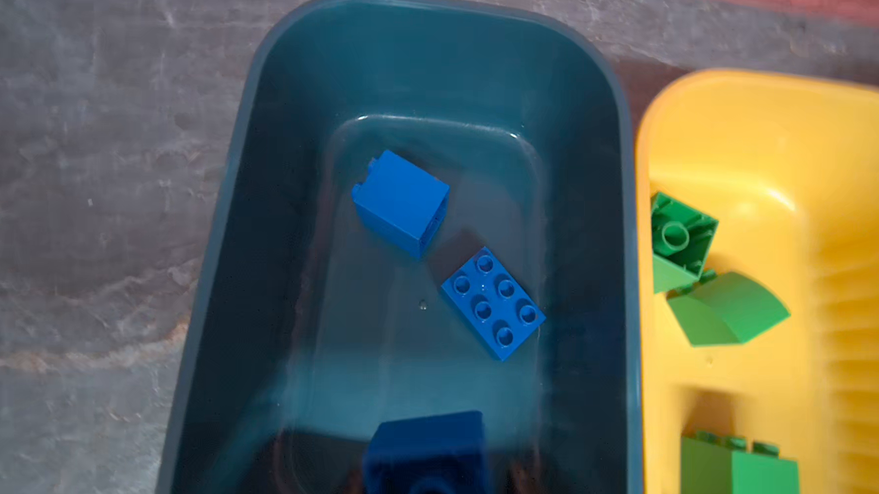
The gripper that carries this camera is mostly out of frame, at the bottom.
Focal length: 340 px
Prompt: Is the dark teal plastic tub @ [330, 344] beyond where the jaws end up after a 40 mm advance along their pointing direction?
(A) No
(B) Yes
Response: B

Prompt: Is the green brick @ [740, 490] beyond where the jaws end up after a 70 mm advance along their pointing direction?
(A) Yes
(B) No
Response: B

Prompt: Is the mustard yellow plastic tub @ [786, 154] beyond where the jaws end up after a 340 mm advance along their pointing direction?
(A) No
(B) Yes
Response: A

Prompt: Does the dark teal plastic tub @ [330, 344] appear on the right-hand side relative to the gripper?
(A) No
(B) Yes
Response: A

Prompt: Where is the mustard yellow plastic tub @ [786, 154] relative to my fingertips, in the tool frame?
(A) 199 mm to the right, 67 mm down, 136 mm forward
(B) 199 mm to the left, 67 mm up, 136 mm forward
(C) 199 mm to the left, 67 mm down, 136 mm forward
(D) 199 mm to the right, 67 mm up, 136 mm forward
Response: D

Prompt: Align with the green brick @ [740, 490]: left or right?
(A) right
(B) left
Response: A

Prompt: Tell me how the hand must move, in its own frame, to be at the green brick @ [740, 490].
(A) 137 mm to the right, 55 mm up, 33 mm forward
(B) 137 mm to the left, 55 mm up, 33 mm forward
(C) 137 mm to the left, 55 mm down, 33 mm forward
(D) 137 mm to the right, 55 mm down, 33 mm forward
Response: D

